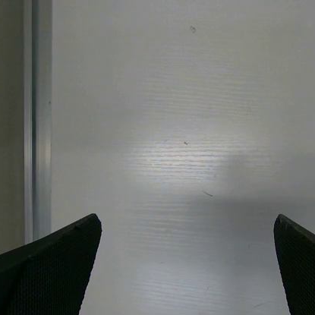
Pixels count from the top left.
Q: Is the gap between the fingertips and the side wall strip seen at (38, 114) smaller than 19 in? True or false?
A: true
